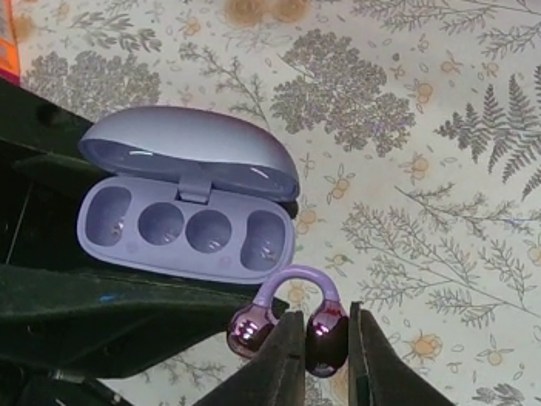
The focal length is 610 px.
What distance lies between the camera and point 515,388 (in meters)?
0.385

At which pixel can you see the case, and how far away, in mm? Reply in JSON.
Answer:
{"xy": [187, 199], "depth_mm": 184}

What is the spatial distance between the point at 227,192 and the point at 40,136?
60 mm

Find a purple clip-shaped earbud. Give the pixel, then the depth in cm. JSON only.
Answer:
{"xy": [252, 329], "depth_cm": 14.4}

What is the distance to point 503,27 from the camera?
17.81 inches

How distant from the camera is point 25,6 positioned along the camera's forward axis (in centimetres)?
63.5

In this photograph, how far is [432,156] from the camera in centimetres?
44.7

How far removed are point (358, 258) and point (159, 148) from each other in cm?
30.3

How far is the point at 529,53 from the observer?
17.31 inches

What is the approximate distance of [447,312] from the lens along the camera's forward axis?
41.3 cm

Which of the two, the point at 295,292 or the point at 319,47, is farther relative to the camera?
the point at 319,47

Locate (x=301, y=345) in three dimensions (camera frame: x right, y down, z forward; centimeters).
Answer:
(0.6, 2.8, 12.0)

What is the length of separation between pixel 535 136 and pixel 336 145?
5.85 inches

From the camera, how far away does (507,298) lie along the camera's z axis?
0.401 metres

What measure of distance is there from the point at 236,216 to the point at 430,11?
36.2 cm

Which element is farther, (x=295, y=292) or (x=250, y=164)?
(x=295, y=292)

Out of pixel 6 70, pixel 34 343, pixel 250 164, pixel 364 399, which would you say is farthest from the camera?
pixel 6 70

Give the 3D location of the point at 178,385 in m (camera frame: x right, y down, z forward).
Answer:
(-0.072, 0.142, 0.474)

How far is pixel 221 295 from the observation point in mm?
179
